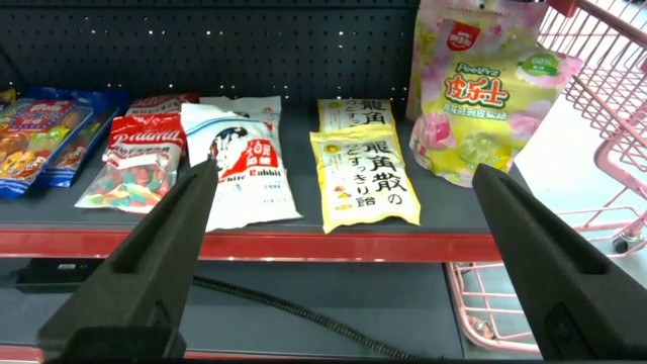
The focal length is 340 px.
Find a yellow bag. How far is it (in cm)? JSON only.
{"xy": [365, 185], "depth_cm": 38.8}
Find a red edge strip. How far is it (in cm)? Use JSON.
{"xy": [409, 248], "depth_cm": 37.3}
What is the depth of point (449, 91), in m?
0.374
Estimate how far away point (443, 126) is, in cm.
39.3
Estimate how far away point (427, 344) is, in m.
0.590
